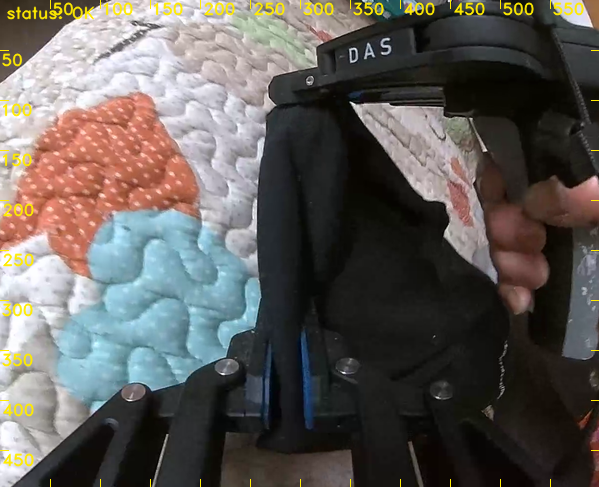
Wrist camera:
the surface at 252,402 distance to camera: 2.8 inches.
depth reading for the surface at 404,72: 3.2 inches.
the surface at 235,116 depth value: 6.6 inches.
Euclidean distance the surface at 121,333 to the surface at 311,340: 2.6 inches.
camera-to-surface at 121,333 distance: 3.6 inches.
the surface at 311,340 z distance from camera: 3.8 inches.
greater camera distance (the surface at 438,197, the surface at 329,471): The surface at 438,197.
